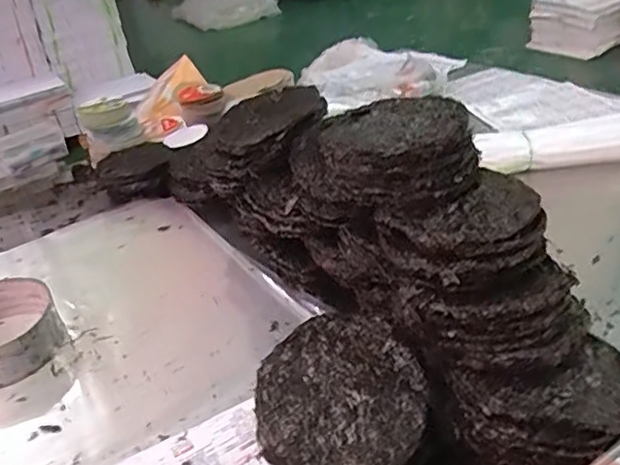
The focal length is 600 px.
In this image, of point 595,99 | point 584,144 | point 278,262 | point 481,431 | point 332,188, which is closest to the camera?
point 481,431

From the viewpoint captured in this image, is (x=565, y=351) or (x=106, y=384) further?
(x=106, y=384)

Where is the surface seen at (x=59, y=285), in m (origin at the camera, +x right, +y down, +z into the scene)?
(-0.503, 0.107, 1.172)

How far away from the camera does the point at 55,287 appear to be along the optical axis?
45.84 inches

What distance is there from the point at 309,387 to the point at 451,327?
18.1 centimetres

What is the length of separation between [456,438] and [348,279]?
14.27 inches

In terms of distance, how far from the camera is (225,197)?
1.298 meters

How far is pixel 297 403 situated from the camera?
68.6 centimetres

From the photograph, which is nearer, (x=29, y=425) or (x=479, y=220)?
(x=479, y=220)

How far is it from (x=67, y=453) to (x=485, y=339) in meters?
0.604

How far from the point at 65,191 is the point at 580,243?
1.210m

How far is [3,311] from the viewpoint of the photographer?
3.546ft

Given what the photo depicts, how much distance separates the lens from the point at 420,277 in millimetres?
748

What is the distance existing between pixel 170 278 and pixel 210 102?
74.1cm

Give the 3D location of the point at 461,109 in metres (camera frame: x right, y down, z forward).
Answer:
(0.205, -0.167, 0.821)

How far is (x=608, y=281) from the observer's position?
1071mm

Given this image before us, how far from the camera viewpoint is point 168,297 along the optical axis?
44.29 inches

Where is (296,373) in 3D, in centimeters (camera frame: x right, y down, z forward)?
(-1.7, 16.9, 71.6)

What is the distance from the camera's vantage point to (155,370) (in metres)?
0.973

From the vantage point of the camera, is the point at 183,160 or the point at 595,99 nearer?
the point at 183,160

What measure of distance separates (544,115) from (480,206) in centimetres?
103.7

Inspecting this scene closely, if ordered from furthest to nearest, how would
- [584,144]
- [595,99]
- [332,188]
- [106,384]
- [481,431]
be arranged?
[595,99] > [584,144] > [106,384] > [332,188] > [481,431]

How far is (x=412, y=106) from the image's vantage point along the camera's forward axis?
2.799ft
